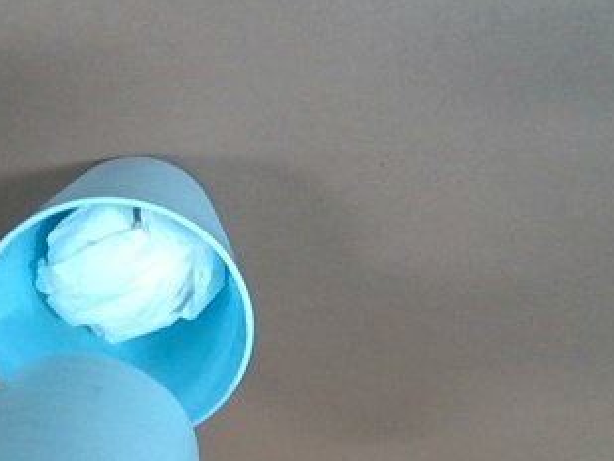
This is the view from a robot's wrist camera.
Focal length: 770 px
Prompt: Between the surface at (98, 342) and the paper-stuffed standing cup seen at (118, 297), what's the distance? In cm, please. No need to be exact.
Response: Roughly 3 cm.

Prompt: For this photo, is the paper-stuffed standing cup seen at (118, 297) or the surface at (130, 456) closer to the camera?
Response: The surface at (130, 456) is nearer the lens.

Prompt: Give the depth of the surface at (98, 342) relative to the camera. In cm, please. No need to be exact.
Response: Estimated at 25 cm.

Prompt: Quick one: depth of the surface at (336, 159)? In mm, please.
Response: It's 280 mm away.

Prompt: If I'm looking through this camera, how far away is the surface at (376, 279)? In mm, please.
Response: It's 297 mm away.

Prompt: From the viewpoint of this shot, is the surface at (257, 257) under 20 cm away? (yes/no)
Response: No

